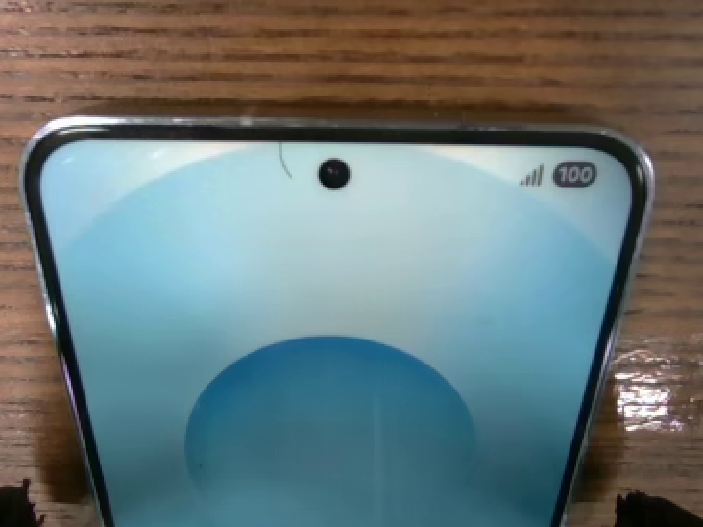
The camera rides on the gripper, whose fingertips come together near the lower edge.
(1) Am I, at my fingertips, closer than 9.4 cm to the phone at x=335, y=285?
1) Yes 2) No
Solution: 1)
